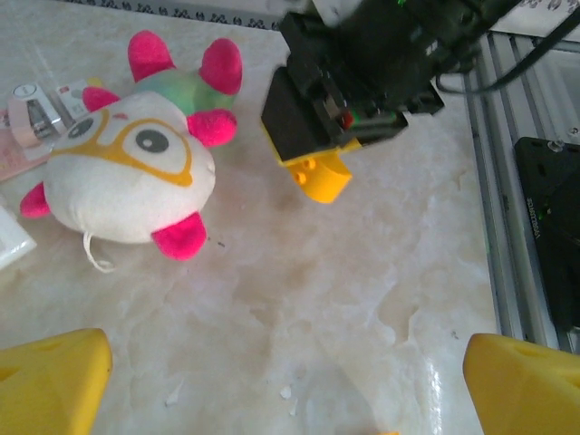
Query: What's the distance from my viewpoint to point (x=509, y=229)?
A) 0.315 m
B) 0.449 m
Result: A
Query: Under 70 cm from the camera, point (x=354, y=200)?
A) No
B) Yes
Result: B
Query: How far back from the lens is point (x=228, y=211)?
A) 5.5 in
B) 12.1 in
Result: B
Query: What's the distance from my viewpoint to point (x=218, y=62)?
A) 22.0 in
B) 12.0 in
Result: B
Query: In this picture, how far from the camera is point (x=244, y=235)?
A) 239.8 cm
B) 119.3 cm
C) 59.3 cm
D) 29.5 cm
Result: D
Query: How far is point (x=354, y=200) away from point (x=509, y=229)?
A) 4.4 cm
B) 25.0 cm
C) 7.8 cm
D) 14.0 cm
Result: D
